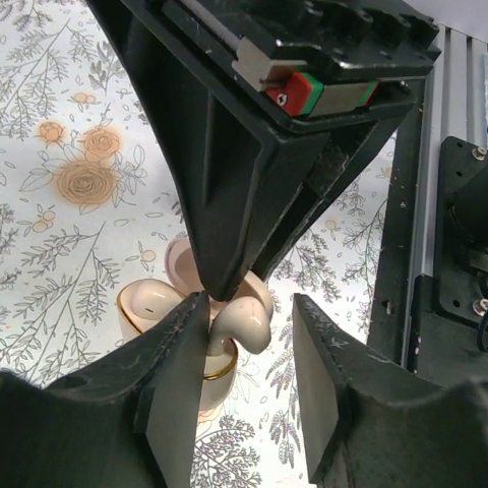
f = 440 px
**Question:** Am I, at my fingertips, closer than 5 inches to the floral cloth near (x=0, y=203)? (yes/no)
**Answer:** no

**Question:** What distance separates the earbud near (x=242, y=322) from the camera? Roughly is fine.
**Answer:** 5 inches

